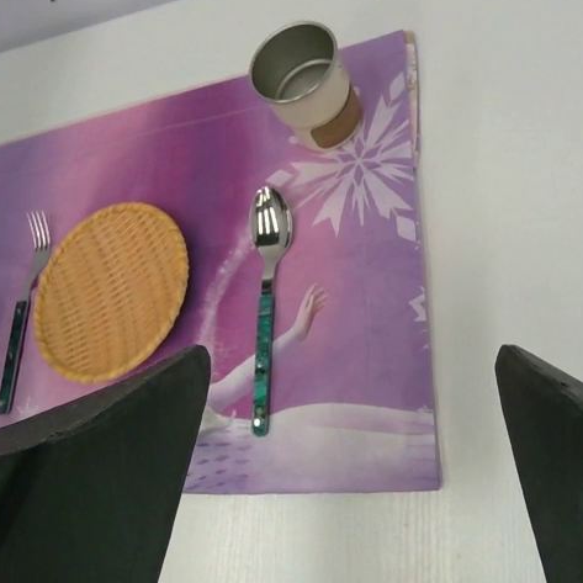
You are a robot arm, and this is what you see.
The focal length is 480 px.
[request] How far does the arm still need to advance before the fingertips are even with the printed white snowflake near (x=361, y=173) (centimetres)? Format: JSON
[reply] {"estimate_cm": 27.4}
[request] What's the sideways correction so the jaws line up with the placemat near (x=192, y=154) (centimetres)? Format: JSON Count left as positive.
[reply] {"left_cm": 17.2}
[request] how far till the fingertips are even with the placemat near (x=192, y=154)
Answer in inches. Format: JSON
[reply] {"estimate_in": 13.8}
